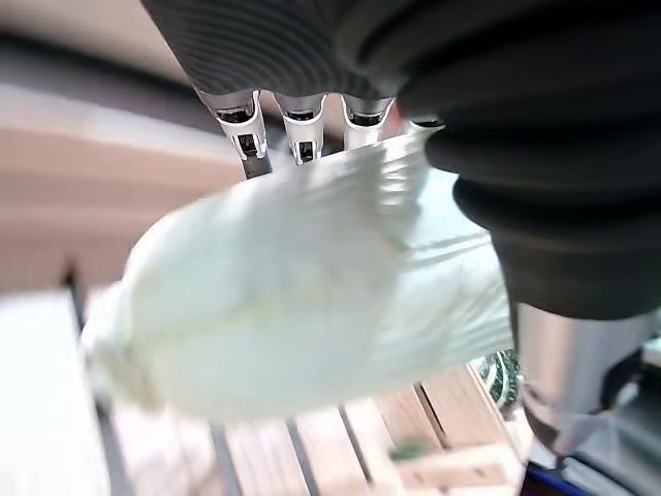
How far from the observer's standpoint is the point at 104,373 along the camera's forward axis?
4.38 inches

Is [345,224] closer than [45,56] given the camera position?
Yes

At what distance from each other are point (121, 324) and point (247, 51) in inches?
3.67

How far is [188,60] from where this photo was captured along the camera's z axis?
0.252ft

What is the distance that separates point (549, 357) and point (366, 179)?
75 millimetres

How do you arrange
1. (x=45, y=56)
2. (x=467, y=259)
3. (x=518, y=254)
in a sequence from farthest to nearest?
(x=45, y=56) > (x=467, y=259) > (x=518, y=254)

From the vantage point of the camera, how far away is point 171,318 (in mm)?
106

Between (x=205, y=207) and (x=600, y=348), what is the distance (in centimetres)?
12.3

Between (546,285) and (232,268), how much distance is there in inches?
3.47

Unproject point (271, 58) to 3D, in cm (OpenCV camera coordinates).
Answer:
(-1.5, -4.6, 7.1)

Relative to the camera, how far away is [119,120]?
0.25 m

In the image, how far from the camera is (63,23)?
216mm

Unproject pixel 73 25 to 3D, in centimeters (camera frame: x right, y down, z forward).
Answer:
(-18.1, -16.6, 21.9)

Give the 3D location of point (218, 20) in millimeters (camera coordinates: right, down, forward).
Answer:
(-23, -49, 64)

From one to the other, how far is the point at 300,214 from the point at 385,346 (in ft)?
0.18

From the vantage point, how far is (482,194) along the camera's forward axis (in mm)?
62

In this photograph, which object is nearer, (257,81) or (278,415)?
(257,81)

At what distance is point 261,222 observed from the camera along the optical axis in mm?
114

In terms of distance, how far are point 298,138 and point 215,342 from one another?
0.318 ft

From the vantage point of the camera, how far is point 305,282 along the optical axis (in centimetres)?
10.3

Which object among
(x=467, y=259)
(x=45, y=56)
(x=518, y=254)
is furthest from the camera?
(x=45, y=56)

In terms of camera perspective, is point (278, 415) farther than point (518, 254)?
Yes

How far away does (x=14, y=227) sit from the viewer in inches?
10.93
